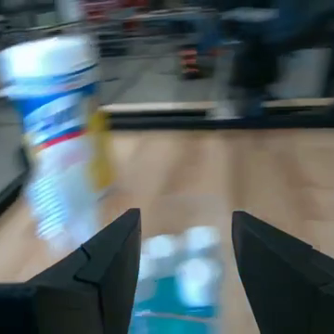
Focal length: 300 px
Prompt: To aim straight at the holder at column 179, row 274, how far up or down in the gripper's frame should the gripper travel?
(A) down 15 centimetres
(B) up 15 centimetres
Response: (A) down 15 centimetres

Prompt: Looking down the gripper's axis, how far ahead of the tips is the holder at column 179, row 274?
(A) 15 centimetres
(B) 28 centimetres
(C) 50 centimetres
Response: (A) 15 centimetres

